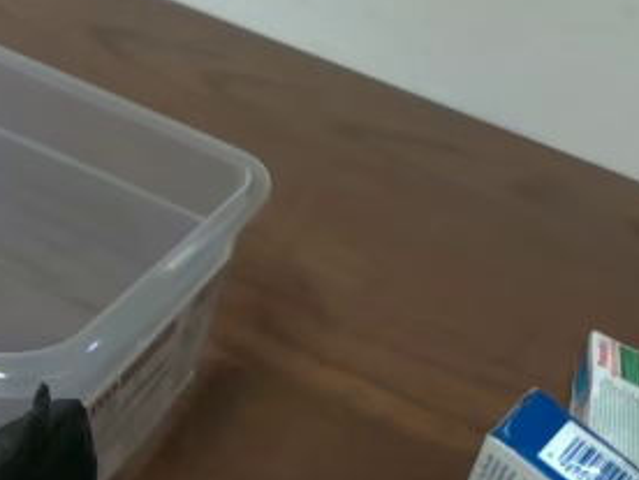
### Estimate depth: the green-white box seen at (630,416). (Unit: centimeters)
32.2

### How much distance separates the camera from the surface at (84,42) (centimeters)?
55.0

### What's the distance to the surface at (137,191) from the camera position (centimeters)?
30.3

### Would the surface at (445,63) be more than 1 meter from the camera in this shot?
no

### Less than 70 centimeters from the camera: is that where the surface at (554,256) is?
yes

